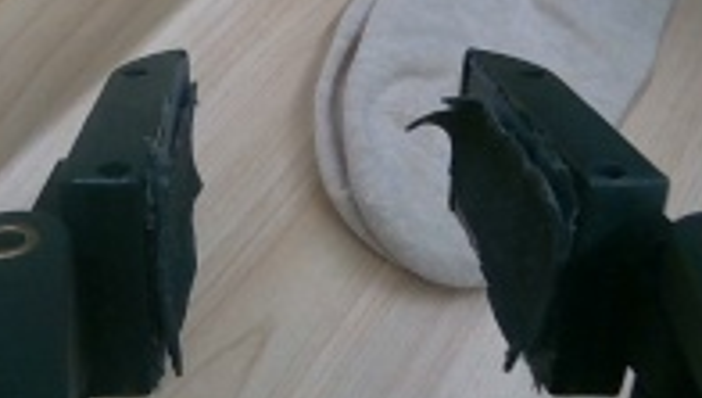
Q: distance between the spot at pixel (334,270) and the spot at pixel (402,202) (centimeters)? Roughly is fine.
3 centimeters
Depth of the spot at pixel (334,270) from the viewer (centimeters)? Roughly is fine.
20 centimeters
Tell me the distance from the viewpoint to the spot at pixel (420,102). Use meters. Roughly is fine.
0.23 meters
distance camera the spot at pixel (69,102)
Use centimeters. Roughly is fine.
20 centimeters
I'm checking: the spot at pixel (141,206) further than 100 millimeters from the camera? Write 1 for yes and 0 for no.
0
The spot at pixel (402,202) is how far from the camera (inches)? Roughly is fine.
8 inches
